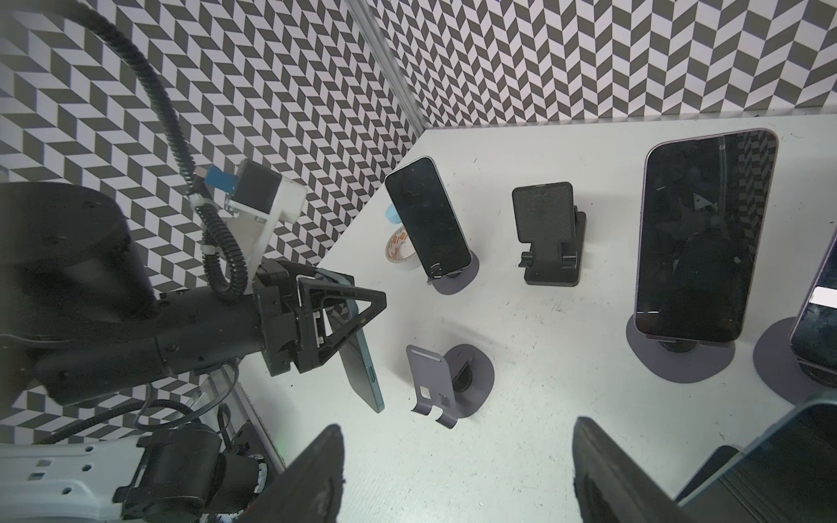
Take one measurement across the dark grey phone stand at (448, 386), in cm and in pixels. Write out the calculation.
Physical span ≈ 9.3 cm
Endpoints: (414, 387), (492, 385)
Span in the image = √((492 − 414)² + (387 − 385)²) = 78 px
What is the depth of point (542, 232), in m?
0.35
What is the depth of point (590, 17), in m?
0.42
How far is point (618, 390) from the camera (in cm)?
29.0
